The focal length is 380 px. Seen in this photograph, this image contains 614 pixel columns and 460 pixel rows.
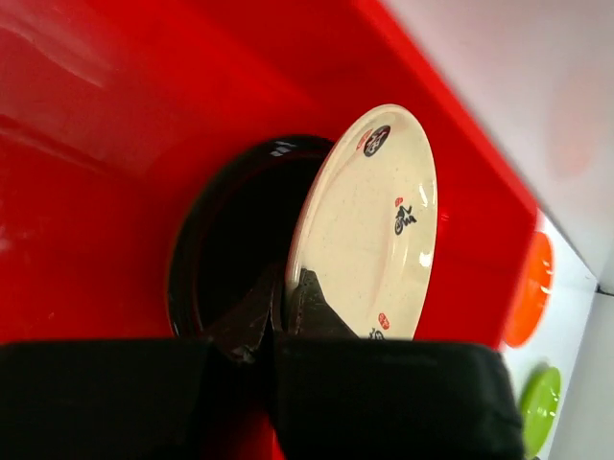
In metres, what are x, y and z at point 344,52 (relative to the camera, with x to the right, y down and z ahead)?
(0.018, -0.086, 0.178)

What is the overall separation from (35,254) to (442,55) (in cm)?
28.4

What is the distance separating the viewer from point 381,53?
17.1cm

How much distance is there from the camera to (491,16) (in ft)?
0.839

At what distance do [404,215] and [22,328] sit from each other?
0.188 m

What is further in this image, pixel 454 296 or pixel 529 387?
pixel 529 387

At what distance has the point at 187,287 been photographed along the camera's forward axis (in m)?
0.170

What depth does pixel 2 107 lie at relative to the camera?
0.140 m

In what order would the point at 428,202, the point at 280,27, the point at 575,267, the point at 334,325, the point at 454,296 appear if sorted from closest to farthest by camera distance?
1. the point at 334,325
2. the point at 280,27
3. the point at 428,202
4. the point at 454,296
5. the point at 575,267

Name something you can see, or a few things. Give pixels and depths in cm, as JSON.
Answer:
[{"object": "lime green plate", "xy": [539, 412], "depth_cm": 61.3}, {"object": "black plate", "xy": [225, 258], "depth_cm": 18.6}, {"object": "held beige plate", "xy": [369, 230], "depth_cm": 19.1}]

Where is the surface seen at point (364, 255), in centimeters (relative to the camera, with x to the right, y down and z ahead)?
(2.9, 1.1, 19.1)

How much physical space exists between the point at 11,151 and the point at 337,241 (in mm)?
134

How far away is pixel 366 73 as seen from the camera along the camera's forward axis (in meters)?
0.188

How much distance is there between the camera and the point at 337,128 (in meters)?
0.246

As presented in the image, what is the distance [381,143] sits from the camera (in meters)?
0.173

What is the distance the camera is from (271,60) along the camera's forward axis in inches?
7.96

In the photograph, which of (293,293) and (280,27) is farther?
(280,27)

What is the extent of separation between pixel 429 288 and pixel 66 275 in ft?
0.905
